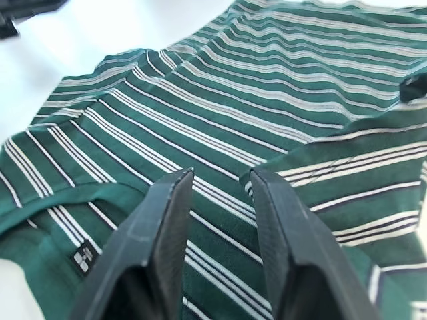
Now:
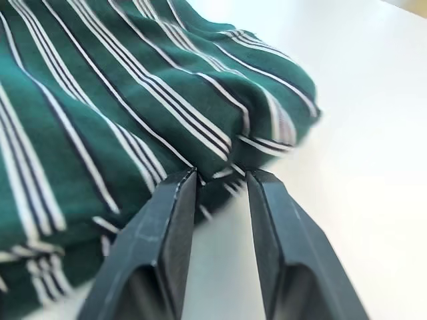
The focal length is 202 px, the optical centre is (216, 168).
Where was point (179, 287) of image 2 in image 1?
on the gripper
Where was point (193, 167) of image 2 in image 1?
moved
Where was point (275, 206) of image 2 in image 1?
on the gripper
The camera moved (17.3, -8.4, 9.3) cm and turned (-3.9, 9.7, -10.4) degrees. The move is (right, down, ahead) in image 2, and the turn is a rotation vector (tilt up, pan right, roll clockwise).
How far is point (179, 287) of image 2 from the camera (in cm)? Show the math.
Match in image 1: it moves with the camera, so can't triangulate
Estimated depth ≈ 6.2 cm
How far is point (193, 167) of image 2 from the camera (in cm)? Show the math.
Match in image 1: it moved, so can't triangulate
Estimated depth ≈ 8.9 cm
